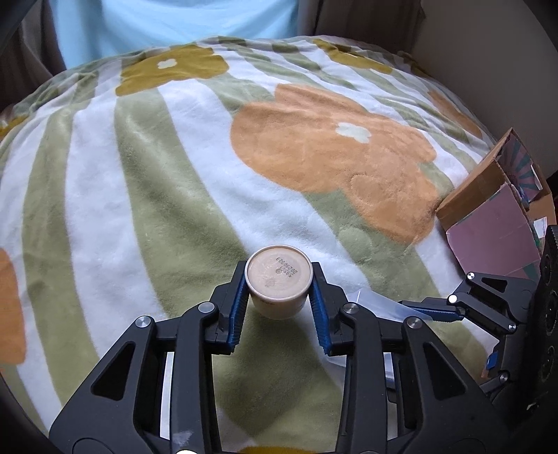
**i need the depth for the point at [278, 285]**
Approximately 4.0 inches.

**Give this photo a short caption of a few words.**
Gripper holding a small beige object

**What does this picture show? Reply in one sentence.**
A black robotic gripper holds a small beige cylindrical object above a cloth with green and white stripes and large flowers, with an open box and another black gripper at the right.

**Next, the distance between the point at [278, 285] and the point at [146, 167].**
Approximately 6.2 inches.

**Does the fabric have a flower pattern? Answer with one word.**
Yes

